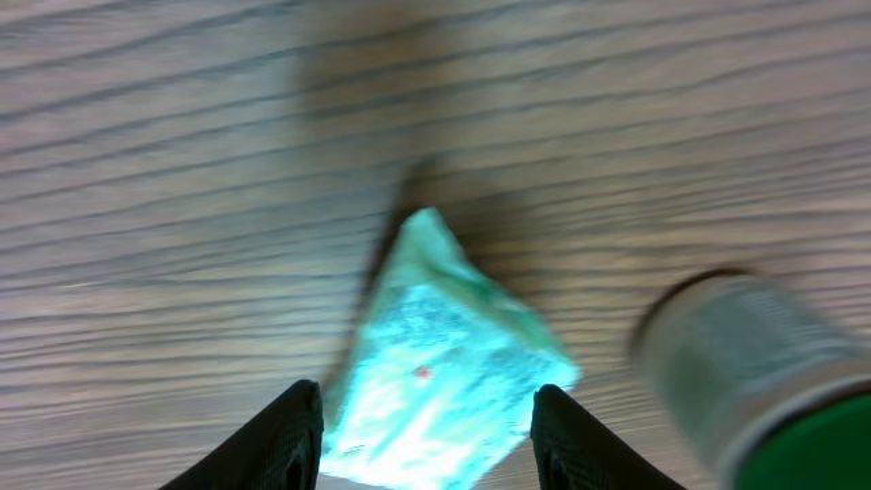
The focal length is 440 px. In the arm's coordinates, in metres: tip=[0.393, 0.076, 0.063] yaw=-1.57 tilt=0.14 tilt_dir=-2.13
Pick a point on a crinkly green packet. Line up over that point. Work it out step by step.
Crinkly green packet: pixel (457, 353)
Going straight down, the gripper lands at: (417, 311)
Error right in the picture ≈ 0.012 m
Error up in the picture ≈ -0.014 m
Picture right, in the arm's axes = (cos(yaw), sin(yaw)) = (cos(-1.57), sin(-1.57)) = (0.001, -1.000)
Picture up, in the arm's axes = (-sin(yaw), cos(yaw)) = (1.000, 0.001)
Move = error right × picture right + error up × picture up = 0.012 × (0.001, -1.000) + (-0.014) × (1.000, 0.001) = (-0.014, -0.012) m
Target = tip + move = (0.393, 0.076) + (-0.014, -0.012) = (0.379, 0.064) m
Distance to move = √((-0.014)² + (-0.012)²) = 0.018 m
Lined up before the move (within 0.02 m)? 0.018 < 0.02, so yes
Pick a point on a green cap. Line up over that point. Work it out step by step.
Green cap: pixel (814, 456)
Going straight down, the gripper lands at: (417, 311)
Error right in the picture ≈ 0.103 m
Error up in the picture ≈ -0.029 m
Picture right, in the arm's axes = (cos(yaw), sin(yaw)) = (cos(-1.57), sin(-1.57)) = (0.001, -1.000)
Picture up, in the arm's axes = (-sin(yaw), cos(yaw)) = (1.000, 0.001)
Move = error right × picture right + error up × picture up = 0.103 × (0.001, -1.000) + (-0.029) × (1.000, 0.001) = (-0.029, -0.103) m
Target = tip + move = (0.393, 0.076) + (-0.029, -0.103) = (0.364, -0.027) m
Distance to move = √((-0.029)² + (-0.103)²) = 0.107 m
Lined up before the move (within 0.02 m)? 0.107 ≥ 0.02, so no
